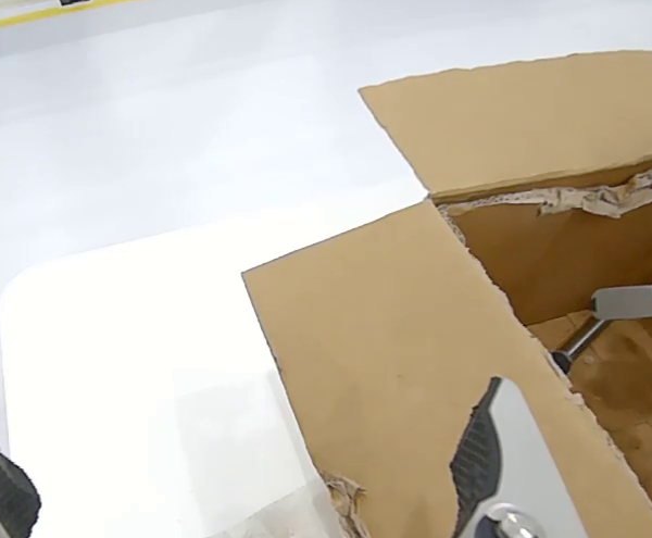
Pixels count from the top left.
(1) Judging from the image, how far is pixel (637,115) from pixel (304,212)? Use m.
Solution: 0.282
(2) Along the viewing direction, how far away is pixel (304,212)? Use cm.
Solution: 56.5
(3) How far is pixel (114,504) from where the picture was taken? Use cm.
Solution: 32.7
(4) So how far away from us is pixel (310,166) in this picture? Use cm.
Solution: 169.9
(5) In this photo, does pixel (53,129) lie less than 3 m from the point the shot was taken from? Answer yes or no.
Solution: Yes
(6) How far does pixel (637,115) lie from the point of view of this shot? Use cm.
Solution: 41.7
